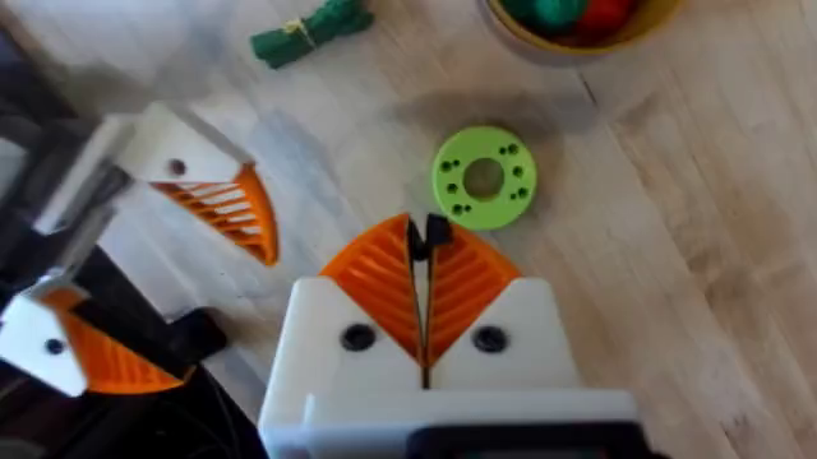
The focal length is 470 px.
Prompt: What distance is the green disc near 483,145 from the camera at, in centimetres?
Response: 39.5 cm

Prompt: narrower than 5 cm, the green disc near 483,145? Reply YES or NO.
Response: NO

